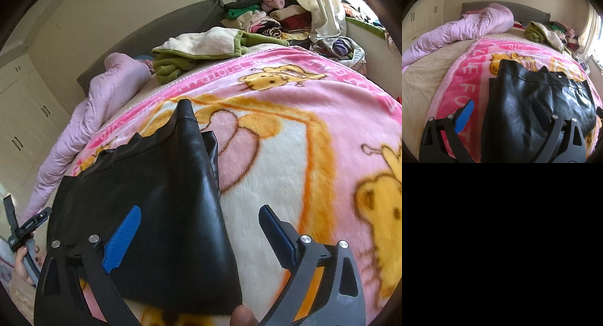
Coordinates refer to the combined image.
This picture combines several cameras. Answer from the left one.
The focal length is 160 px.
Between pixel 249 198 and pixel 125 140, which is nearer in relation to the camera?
pixel 249 198

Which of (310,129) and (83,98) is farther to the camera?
(83,98)

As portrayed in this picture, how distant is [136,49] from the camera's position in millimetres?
1330

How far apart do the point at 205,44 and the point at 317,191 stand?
786 millimetres

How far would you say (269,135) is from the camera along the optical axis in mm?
195

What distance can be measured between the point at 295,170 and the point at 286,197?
35mm

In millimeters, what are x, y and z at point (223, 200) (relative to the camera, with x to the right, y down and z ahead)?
(26, 40, 165)

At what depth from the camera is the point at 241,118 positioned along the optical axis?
241mm

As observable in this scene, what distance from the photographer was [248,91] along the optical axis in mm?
289

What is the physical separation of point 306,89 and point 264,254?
271mm

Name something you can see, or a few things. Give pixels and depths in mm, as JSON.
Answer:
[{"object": "blanket", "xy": [288, 155], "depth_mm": 162}]

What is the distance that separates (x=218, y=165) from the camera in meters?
0.200

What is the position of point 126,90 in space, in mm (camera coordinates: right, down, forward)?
(-455, -459, 799)

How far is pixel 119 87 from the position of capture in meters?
0.746

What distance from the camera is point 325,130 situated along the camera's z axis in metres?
0.154

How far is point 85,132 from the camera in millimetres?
664

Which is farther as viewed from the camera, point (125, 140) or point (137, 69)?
point (137, 69)

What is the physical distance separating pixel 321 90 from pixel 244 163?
0.213 metres
